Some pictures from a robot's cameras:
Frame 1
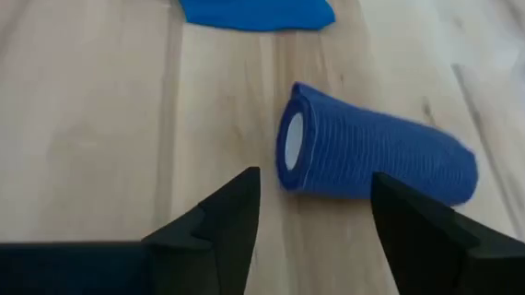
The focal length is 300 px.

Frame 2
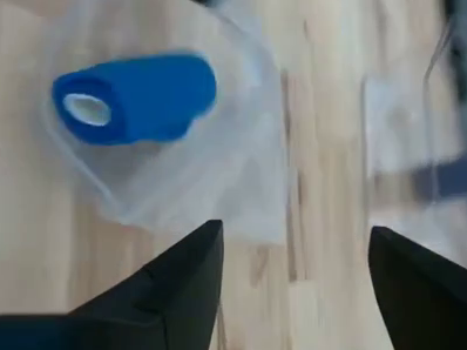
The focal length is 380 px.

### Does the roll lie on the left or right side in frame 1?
right

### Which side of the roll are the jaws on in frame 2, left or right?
right

